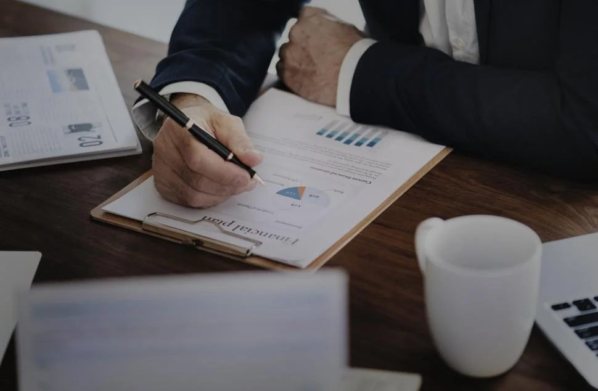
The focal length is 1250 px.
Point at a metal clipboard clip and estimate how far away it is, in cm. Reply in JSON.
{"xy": [198, 238], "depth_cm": 98.3}
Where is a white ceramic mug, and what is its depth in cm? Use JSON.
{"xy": [479, 289], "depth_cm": 79.1}
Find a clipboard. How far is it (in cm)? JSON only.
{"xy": [251, 243], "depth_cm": 97.1}
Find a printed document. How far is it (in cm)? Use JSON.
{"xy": [301, 181], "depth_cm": 105.5}
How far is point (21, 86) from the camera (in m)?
1.235
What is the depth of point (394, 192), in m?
1.038
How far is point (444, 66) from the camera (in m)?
1.129
